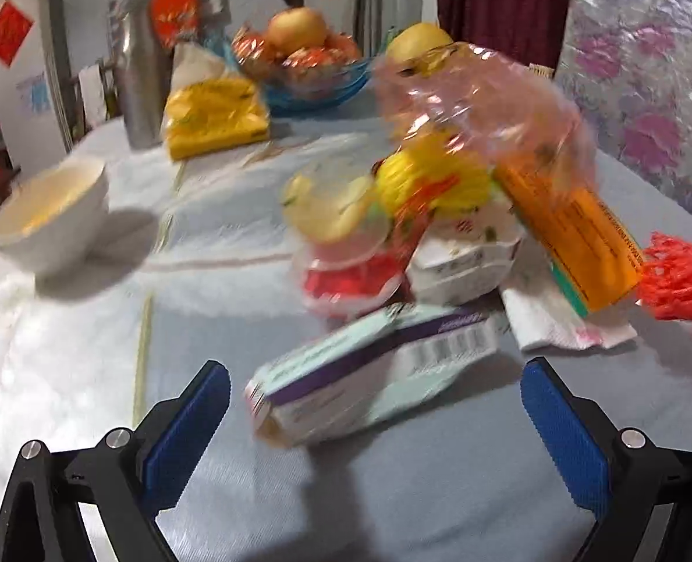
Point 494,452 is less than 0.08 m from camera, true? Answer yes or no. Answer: No
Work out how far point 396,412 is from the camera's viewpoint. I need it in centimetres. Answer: 14.9 cm
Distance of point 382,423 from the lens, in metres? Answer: 0.149 m
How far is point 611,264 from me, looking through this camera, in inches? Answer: 5.9 in
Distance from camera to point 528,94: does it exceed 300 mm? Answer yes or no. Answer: No
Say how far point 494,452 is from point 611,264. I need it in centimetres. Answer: 11.2 cm
